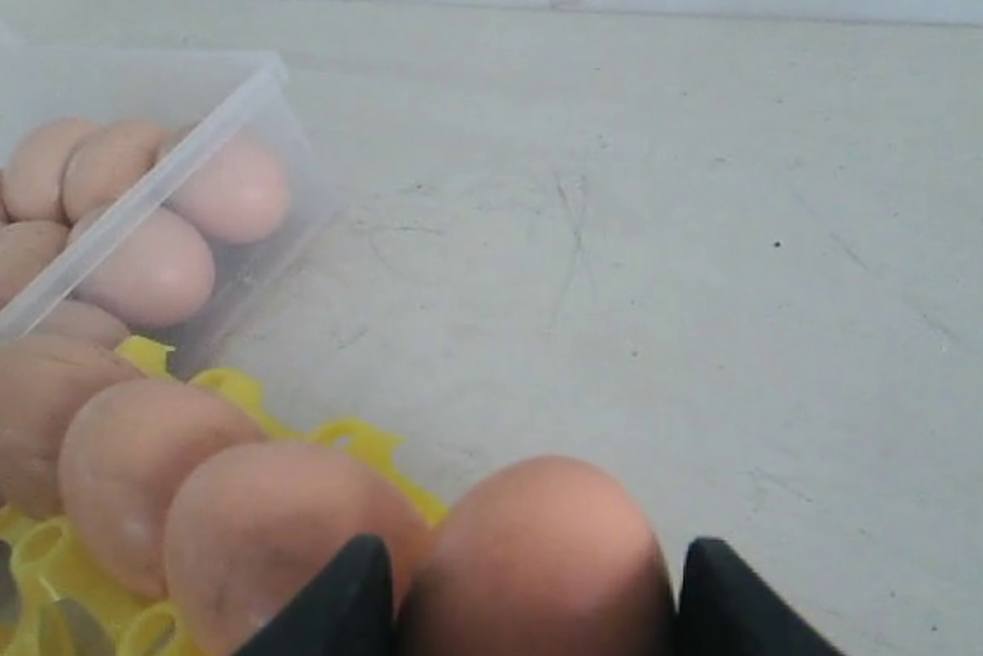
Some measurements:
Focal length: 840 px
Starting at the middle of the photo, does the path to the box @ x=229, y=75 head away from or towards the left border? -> towards
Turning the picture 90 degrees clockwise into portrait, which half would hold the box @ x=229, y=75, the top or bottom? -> top
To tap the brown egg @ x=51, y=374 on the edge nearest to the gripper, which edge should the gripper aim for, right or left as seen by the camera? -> right
